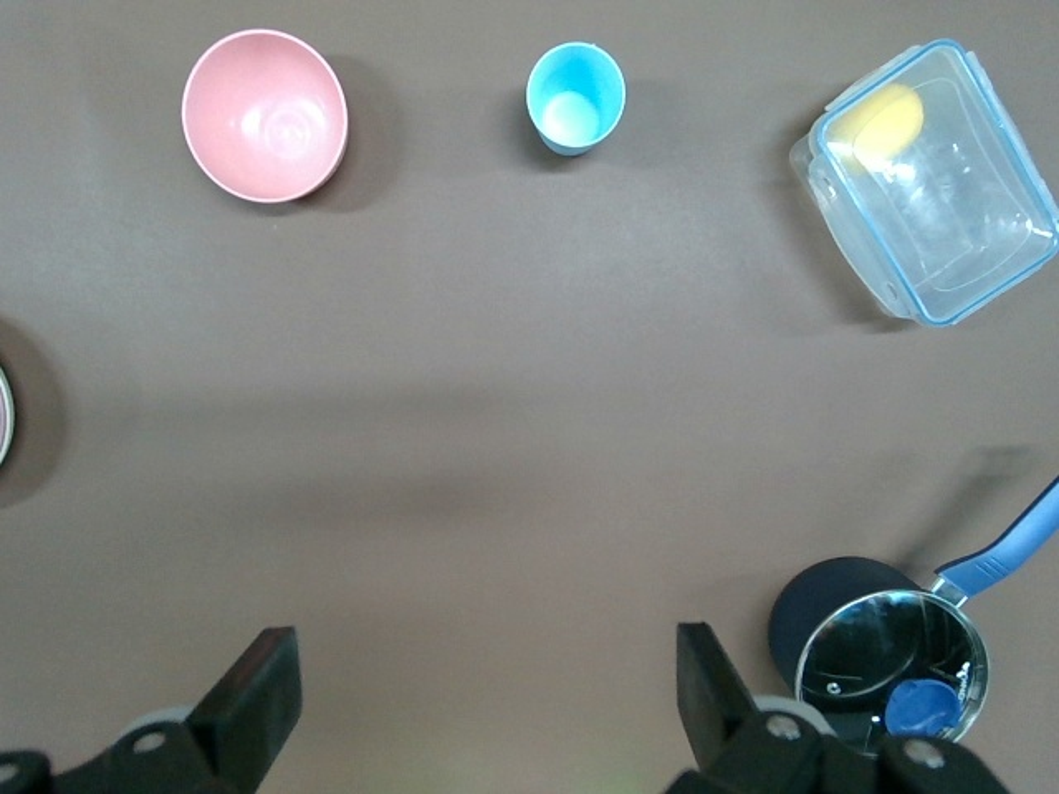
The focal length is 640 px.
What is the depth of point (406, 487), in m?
0.616
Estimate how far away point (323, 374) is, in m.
0.600
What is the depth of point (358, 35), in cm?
55.4
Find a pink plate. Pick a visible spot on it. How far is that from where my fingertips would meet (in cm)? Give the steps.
Where the fingertips would meet: at (491, 632), depth: about 16.4 cm
Pink plate: at (267, 116), depth: about 55.3 cm
Forward = object depth - fingertip depth = 55.3 - 16.4 = 38.9 cm
Right of the fingertips: about -22.1 cm
Down from the fingertips: about -30.6 cm
Distance = sqrt(forward^2 + right^2 + down^2) = sqrt(38.9^2 + (-22.1)^2 + (-30.6)^2) = 54.2 cm
